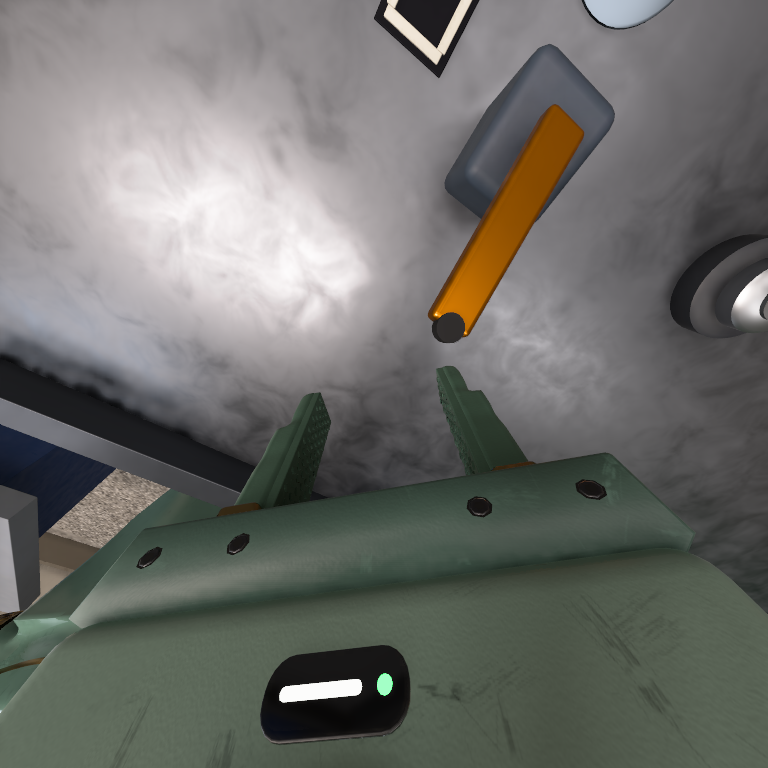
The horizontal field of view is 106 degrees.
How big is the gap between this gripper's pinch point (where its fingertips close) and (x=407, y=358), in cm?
26.0

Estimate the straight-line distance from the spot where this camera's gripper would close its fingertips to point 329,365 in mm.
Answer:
278

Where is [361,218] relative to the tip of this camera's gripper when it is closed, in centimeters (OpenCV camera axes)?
(-2.4, -19.2, 16.8)

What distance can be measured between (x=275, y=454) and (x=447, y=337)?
4.45 inches

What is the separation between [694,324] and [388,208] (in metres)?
0.381

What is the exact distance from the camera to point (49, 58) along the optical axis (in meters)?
0.266

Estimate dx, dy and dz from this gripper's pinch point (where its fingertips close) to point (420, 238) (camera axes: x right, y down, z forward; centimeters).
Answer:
(4.3, -17.3, 17.6)

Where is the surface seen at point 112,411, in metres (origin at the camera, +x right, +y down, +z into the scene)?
(-0.442, 0.045, 0.465)

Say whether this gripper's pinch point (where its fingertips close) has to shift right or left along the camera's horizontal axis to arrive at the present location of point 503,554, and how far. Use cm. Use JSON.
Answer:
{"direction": "right", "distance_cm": 2.1}

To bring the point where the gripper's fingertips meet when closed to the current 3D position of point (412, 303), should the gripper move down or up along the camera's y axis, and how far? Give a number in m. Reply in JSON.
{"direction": "up", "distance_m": 0.110}

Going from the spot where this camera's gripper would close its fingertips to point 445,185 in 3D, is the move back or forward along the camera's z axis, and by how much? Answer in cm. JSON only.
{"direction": "forward", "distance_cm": 13.6}

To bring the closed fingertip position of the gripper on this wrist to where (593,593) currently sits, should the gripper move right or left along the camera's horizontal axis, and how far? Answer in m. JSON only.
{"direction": "right", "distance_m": 0.030}

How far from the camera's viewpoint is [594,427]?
454 mm

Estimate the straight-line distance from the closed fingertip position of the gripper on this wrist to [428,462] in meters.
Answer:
0.388

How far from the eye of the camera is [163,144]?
29.5 centimetres

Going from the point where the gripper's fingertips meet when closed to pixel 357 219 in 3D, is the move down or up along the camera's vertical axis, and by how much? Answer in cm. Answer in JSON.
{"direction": "up", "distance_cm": 19.1}

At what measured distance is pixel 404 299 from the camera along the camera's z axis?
364 mm

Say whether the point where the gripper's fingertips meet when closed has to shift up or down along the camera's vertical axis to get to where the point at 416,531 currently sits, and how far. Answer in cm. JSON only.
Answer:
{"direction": "down", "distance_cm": 2.1}

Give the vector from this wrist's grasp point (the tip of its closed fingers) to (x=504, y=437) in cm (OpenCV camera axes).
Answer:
(3.9, 1.0, -6.4)

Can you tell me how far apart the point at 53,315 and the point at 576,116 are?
24.52 inches
